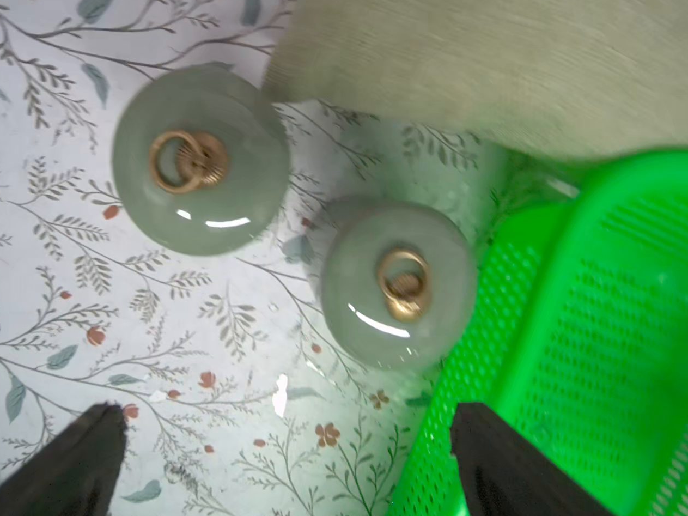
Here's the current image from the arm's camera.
how far forward along the tool axis is the bright green basket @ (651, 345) relative to the finger tips
I need it in centimetres. Just the number. 15.1
Measure the sideways offset of the bright green basket from the jaws. I need it in centimetres. Just the number. Use signs: + is right. 28.0
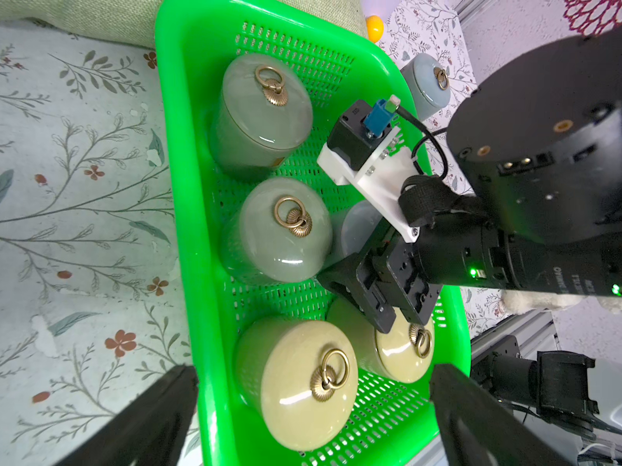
how far forward along the tool axis is the bright green basket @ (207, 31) relative to the finger tips
I need it in centimetres. Just the number. 18.8
Measure the sideways offset of the bright green basket from the jaws. I need it in centimetres. Just the number. Count right as positive. -8.9
